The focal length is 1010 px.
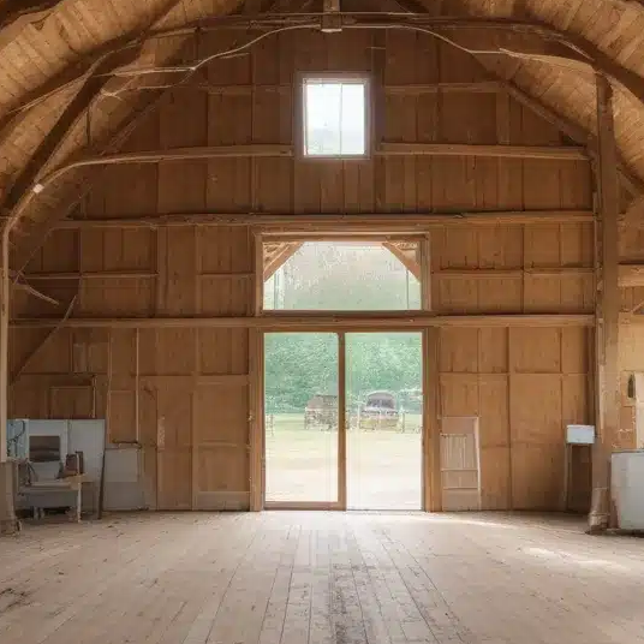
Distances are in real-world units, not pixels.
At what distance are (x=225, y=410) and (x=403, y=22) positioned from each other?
557cm

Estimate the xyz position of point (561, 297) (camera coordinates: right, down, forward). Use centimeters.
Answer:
(310, -32, 1301)

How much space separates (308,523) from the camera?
11893mm

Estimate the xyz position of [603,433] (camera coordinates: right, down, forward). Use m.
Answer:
(3.27, 1.29, 11.71)

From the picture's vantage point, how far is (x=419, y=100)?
13170 mm

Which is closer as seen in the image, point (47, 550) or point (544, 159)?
point (47, 550)

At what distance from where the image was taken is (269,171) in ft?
43.6

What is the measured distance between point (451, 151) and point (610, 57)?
2977mm

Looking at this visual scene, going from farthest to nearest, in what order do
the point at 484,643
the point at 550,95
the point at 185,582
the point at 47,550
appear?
the point at 550,95 > the point at 47,550 > the point at 185,582 > the point at 484,643

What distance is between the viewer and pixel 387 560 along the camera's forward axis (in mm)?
9229

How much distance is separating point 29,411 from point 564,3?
834cm

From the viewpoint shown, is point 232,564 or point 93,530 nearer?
point 232,564

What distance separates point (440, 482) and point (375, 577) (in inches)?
186

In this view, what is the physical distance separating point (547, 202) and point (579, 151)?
76cm

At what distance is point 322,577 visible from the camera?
8.39 m

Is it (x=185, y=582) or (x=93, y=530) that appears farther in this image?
(x=93, y=530)

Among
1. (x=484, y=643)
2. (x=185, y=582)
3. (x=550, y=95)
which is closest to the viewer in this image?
(x=484, y=643)

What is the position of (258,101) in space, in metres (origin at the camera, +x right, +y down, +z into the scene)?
(-0.83, -2.92, 13.28)

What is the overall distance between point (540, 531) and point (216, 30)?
735 centimetres

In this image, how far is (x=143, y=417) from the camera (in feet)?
43.6

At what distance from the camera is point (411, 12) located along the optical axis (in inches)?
519

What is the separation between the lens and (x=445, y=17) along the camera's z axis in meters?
11.0

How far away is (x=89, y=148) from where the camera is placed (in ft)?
40.6
